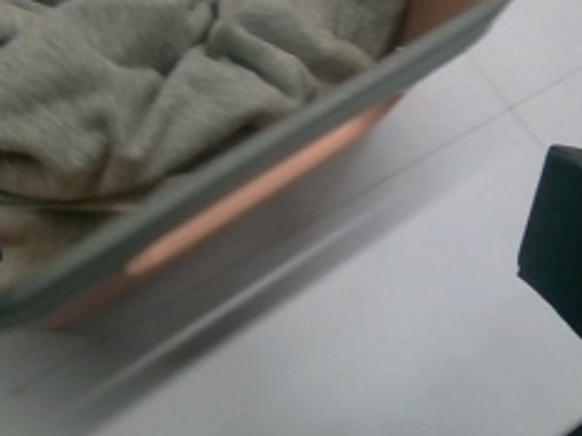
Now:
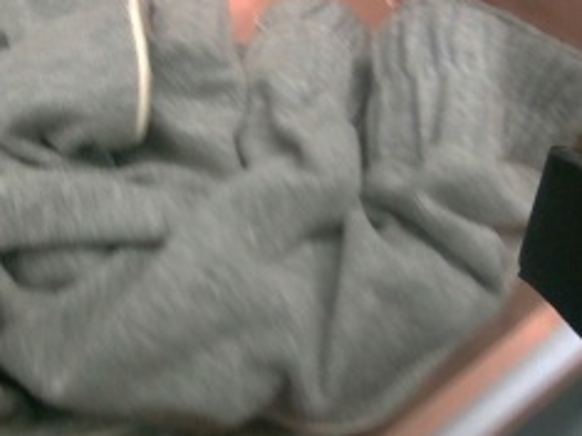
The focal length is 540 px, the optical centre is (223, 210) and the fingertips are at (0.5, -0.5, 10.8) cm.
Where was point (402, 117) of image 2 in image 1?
out of view
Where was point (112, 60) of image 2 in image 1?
out of view
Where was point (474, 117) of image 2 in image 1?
out of view
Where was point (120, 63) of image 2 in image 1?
out of view
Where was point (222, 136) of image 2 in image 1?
out of view
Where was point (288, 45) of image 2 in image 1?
out of view
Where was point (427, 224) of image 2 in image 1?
[243, 49]
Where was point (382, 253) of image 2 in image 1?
[201, 60]
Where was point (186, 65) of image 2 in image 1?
out of view
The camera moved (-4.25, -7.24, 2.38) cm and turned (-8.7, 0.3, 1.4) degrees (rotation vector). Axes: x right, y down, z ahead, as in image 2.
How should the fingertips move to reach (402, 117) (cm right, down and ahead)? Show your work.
Same point in image 1: out of view, so can't triangulate
Depth ≈ 13.1 cm
Right of the camera = (x - centre x) · depth / focal length = (402 - 223) · 13.1 / 540 = 4.3 cm
Down from the camera = (y - centre y) · depth / focal length = (117 - 210) · 13.1 / 540 = -2.3 cm
From the fingertips = (right, down, depth) - fingertips = (4.3, -2.3, 13.1) - (0.5, -0.5, 10.8) = (3.8, -1.8, 2.3) cm
Between the fingers? no
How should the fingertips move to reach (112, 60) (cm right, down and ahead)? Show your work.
Same point in image 1: out of view, so can't triangulate
Depth ≈ 11.4 cm
Right of the camera = (x - centre x) · depth / focal length = (112 - 223) · 11.4 / 540 = -2.3 cm
Down from the camera = (y - centre y) · depth / focal length = (60 - 210) · 11.4 / 540 = -3.2 cm
From the fingertips = (right, down, depth) - fingertips = (-2.3, -3.2, 11.4) - (0.5, -0.5, 10.8) = (-2.8, -2.7, 0.6) cm
Between the fingers? no
